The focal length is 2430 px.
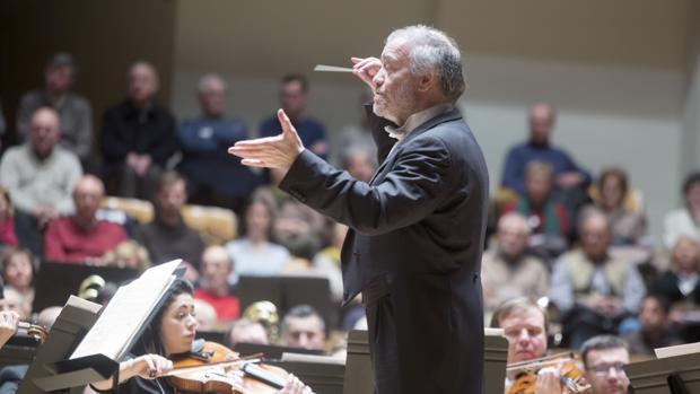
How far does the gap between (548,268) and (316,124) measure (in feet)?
9.74

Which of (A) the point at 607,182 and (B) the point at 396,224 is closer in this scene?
(B) the point at 396,224

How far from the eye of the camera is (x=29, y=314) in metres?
11.7

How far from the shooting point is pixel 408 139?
6.65 metres

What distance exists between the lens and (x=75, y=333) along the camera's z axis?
757 centimetres

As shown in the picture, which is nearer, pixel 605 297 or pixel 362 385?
pixel 362 385

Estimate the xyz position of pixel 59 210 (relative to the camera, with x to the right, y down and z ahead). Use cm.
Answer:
(-201, 9, 1678)

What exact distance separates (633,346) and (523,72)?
725cm

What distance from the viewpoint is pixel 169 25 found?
21922 millimetres

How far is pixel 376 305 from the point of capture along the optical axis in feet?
21.5

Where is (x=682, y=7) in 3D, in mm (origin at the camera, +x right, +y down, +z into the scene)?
(3038, -1733, 22187)

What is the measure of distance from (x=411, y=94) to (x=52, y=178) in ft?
35.1

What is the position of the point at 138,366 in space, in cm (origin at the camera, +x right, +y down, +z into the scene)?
(-66, 53, 753)

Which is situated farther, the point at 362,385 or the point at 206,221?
the point at 206,221

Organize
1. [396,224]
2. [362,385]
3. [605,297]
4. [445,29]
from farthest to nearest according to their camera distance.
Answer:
[445,29], [605,297], [362,385], [396,224]

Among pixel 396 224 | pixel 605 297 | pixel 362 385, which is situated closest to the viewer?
pixel 396 224

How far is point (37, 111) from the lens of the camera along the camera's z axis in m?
17.2

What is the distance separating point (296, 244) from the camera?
57.0ft

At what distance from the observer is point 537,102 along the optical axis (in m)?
22.5

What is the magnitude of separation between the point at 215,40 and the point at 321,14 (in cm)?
100

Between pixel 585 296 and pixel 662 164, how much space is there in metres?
5.91

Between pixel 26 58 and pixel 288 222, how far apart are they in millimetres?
6251

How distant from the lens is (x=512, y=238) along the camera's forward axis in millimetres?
16609
